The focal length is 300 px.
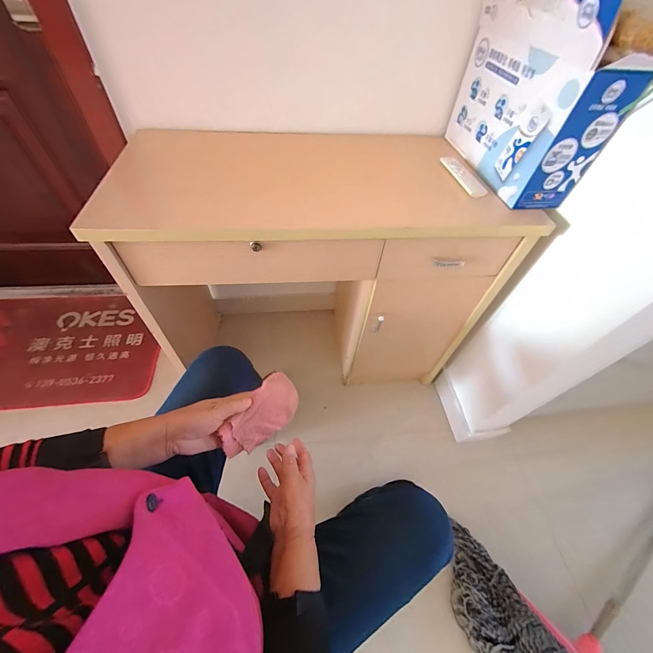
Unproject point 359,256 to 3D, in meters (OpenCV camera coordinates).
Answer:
(0.066, -0.137, 0.590)

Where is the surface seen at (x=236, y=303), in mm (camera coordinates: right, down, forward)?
(-371, -93, 1227)

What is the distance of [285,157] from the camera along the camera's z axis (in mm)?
668

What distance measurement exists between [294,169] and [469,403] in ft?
2.709

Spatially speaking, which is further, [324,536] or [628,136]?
[628,136]

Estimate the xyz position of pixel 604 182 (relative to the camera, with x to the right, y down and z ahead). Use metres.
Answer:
(0.665, -0.344, 0.715)

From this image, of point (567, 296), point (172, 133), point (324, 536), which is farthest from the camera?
point (567, 296)

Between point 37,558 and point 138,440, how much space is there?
0.215 metres

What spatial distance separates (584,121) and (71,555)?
787mm

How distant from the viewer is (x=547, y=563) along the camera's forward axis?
0.803m

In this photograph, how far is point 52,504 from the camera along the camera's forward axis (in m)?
0.225

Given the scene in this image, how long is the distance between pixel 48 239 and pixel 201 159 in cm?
83.3

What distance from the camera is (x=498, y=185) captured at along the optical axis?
23.94 inches

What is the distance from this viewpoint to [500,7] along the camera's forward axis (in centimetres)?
54.4

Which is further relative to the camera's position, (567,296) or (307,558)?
(567,296)

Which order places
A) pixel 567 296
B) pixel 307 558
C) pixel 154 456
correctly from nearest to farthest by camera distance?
pixel 307 558 < pixel 154 456 < pixel 567 296

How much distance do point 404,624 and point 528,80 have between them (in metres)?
1.200

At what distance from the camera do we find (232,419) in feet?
1.461

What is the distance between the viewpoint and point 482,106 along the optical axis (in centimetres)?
62.5

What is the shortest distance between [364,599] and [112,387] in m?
1.021

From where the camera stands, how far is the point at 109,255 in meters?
0.528

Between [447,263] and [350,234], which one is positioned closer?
[350,234]

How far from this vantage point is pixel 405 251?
591 millimetres
